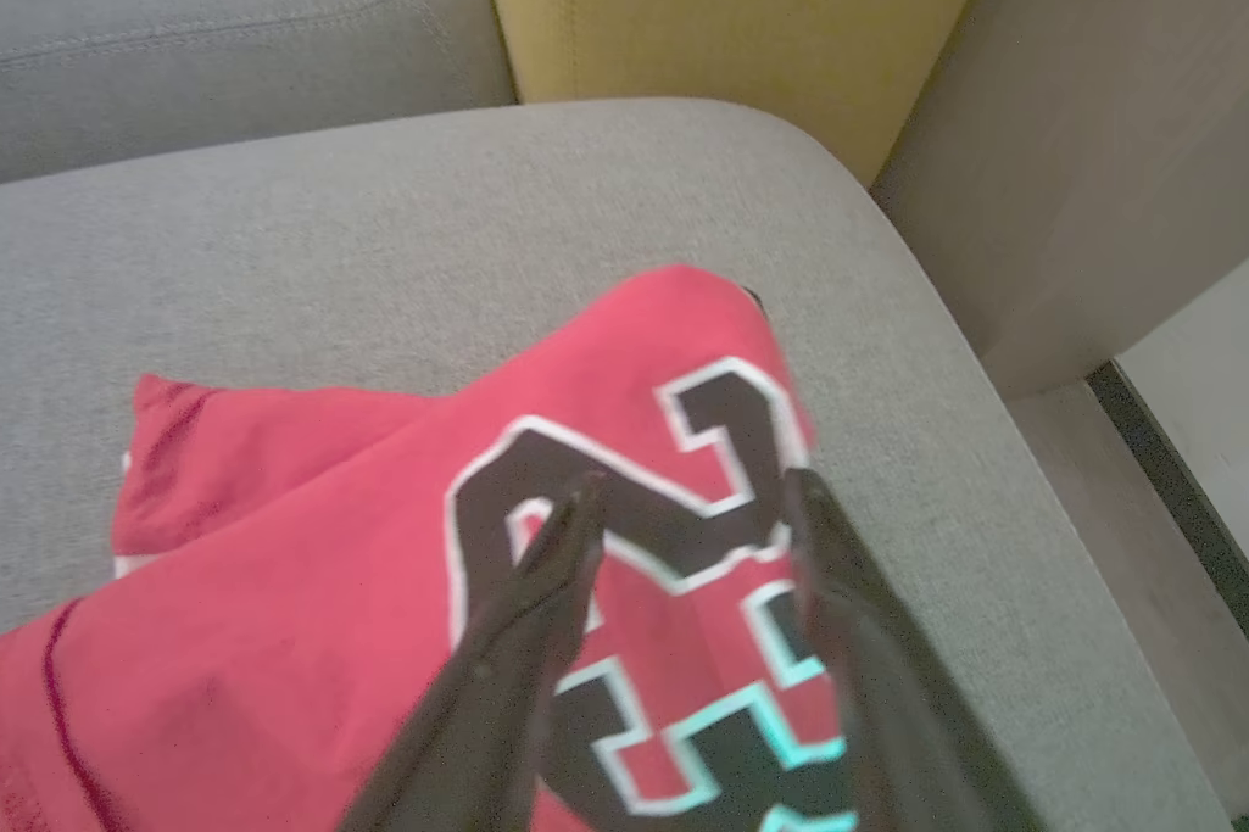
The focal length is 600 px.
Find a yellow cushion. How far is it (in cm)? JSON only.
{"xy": [801, 35], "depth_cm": 36.5}
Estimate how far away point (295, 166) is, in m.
0.252
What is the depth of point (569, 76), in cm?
38.1
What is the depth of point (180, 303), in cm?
20.6
